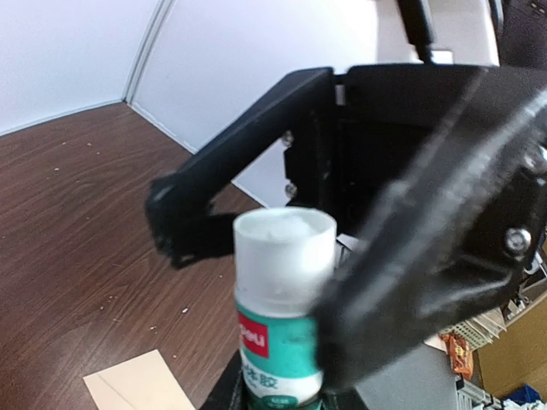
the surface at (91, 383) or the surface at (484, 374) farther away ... the surface at (484, 374)
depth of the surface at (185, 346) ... 14.0 in
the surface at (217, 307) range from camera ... 17.1 in
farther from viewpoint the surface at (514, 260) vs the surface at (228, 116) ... the surface at (228, 116)
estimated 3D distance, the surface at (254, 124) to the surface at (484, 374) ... 122.0 in
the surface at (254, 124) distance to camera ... 3.0 in
